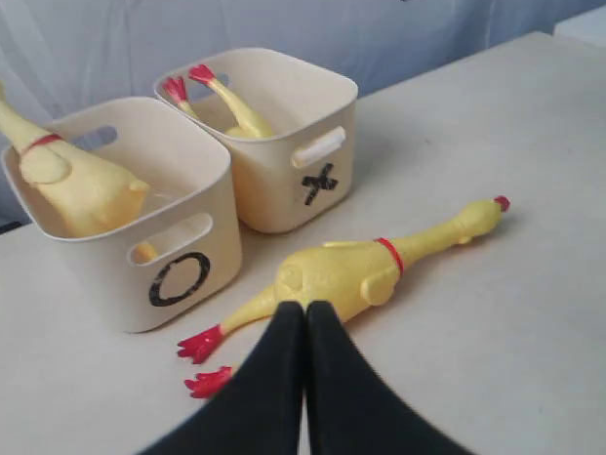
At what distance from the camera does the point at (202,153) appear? 0.53 metres
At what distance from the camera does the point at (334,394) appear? 0.08 metres
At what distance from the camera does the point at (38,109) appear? 0.72 metres
